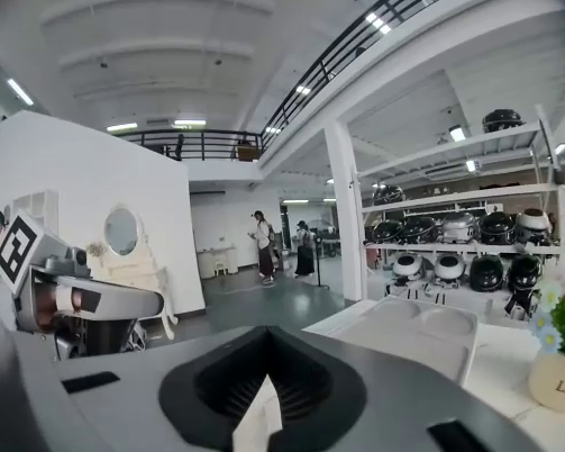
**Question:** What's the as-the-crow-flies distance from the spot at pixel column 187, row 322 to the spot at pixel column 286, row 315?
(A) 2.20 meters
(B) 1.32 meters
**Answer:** (B) 1.32 meters

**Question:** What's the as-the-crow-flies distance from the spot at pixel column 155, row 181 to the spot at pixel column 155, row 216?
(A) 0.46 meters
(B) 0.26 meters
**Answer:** (A) 0.46 meters

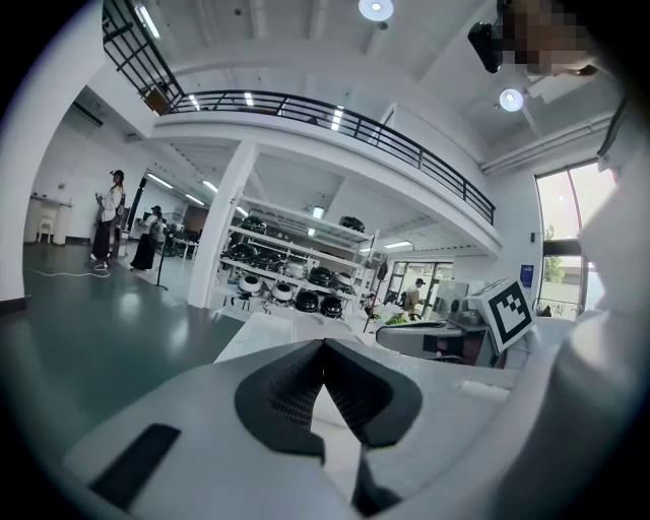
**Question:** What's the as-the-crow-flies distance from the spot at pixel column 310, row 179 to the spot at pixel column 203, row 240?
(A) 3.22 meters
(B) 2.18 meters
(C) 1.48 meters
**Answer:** (B) 2.18 meters

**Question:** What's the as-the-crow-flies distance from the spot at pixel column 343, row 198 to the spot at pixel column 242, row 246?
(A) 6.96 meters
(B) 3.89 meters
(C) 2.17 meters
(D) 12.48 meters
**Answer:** (C) 2.17 meters

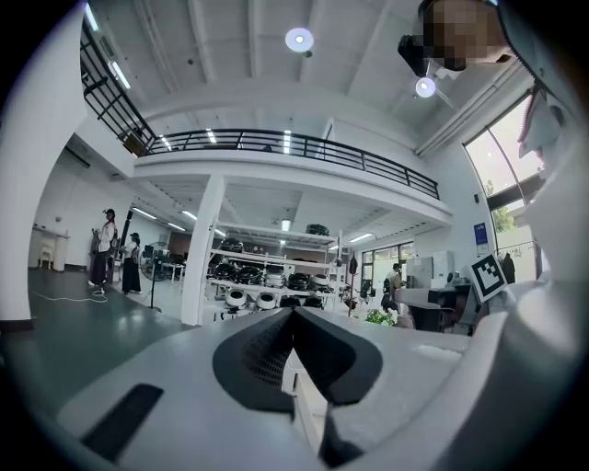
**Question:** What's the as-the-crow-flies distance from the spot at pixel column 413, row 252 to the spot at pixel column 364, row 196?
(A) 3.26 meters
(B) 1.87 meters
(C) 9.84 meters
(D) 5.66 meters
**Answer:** (A) 3.26 meters

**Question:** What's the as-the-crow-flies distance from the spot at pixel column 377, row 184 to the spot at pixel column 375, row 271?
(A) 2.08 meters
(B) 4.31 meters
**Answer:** (B) 4.31 meters

